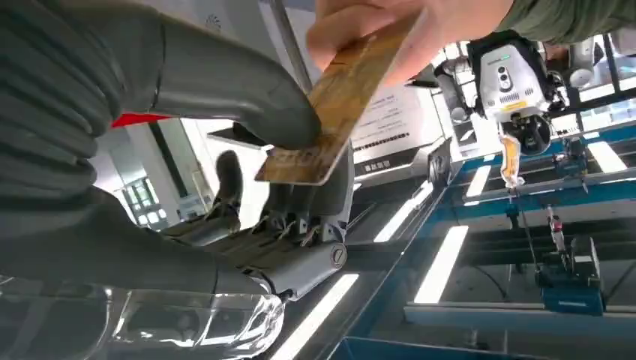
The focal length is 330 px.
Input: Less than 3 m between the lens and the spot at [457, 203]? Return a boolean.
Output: False
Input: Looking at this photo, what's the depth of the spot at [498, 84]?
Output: 1.66 m.
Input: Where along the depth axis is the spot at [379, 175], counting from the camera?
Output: 6.45 m.
